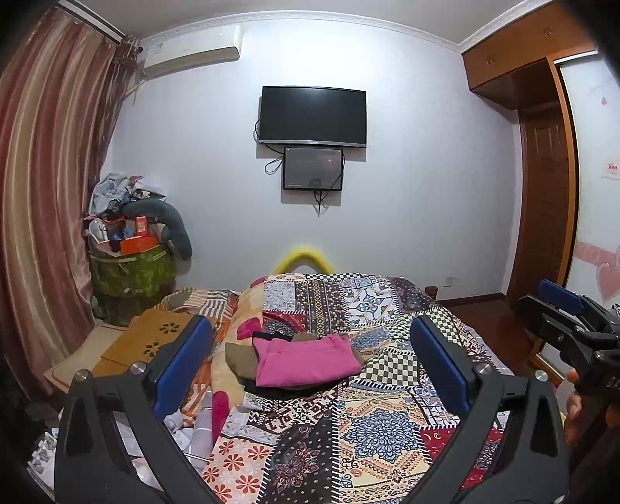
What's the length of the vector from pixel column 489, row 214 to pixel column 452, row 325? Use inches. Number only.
67.1

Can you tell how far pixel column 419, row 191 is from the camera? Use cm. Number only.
165.6

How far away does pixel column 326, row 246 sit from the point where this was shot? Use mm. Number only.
1708

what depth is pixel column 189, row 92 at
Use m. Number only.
1.356

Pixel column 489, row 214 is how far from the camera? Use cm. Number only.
174.9

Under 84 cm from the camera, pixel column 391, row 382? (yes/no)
yes

